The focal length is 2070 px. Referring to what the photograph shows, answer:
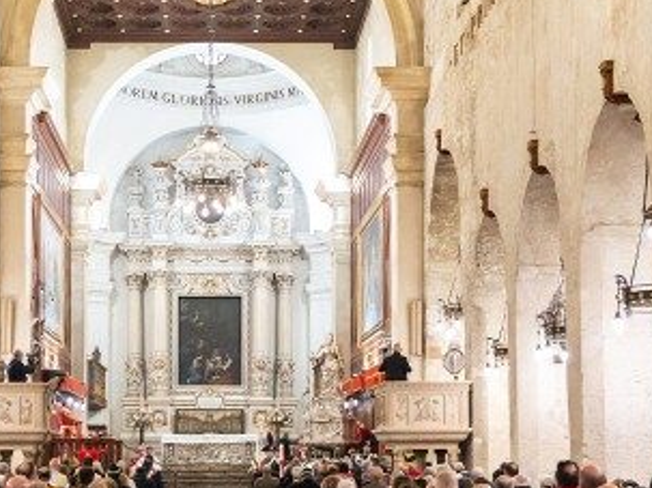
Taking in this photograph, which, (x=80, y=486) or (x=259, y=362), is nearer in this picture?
(x=80, y=486)

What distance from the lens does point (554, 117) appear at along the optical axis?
18644mm

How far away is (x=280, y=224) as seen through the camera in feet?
162

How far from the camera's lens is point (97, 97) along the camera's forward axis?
41.2 m

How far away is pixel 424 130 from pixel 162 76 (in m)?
18.5

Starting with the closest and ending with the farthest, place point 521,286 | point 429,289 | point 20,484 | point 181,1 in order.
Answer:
1. point 20,484
2. point 521,286
3. point 429,289
4. point 181,1

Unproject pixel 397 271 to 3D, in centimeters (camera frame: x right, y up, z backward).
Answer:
(101, -40, -2955)

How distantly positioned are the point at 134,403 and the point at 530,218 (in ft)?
93.3

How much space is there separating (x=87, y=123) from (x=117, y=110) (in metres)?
6.18

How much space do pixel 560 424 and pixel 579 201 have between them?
4.43 metres

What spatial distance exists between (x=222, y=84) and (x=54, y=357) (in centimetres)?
1190

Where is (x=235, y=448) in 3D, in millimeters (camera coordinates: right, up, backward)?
(-2018, -4553, -46312)

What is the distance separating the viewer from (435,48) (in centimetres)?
2827

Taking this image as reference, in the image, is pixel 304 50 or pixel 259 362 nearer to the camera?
pixel 304 50

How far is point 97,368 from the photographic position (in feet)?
154

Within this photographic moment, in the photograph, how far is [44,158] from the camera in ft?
116

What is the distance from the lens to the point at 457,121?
25.9m

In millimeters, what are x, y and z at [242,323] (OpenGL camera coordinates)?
(-1993, -1889, -49219)

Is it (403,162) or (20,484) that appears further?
(403,162)

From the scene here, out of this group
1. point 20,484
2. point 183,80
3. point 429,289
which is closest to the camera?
point 20,484

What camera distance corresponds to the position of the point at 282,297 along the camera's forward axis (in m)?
49.4

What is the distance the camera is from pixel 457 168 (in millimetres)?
26382

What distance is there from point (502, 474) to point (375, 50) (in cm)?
2089
